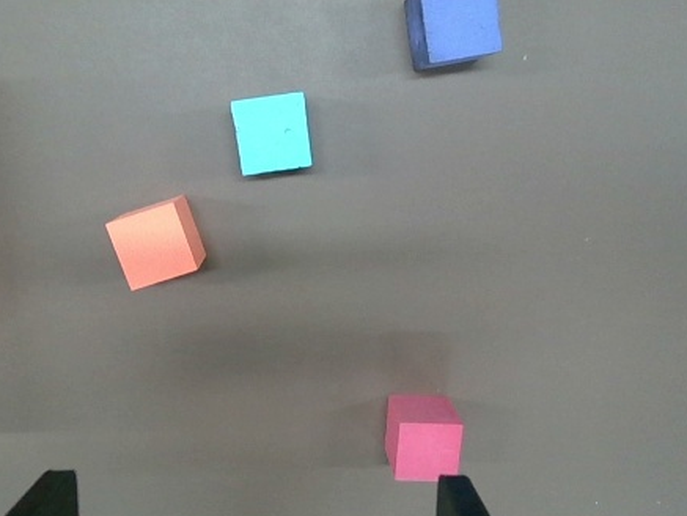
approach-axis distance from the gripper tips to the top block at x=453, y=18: 12.8 in
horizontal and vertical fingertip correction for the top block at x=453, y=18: right by 5.1 in, up by 8.6 in
